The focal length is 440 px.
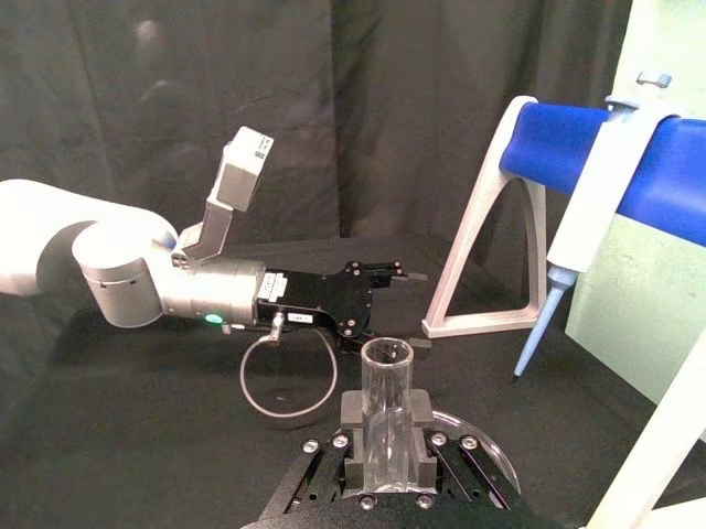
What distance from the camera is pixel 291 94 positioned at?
2.294 ft

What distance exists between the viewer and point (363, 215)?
83.9 centimetres

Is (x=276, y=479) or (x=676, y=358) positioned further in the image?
(x=676, y=358)

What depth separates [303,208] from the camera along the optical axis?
0.79 metres

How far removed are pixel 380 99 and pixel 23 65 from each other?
54.4cm

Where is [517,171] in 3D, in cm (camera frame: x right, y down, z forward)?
(16.3, -9.3, 42.7)

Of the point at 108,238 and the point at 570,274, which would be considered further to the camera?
the point at 108,238

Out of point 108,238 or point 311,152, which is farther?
point 311,152

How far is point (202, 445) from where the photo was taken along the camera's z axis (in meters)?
0.37

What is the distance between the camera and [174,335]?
1.682ft

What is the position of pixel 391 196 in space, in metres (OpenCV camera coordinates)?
(0.075, -0.132, 0.835)

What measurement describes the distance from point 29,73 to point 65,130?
0.285 feet

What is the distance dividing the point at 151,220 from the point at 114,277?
72mm

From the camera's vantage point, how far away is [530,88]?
771 millimetres

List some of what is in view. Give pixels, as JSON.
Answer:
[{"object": "test tube", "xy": [388, 413]}]

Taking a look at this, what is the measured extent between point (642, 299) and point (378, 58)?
62.1cm

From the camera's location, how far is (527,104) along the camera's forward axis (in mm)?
430

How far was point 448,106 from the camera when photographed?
0.77m
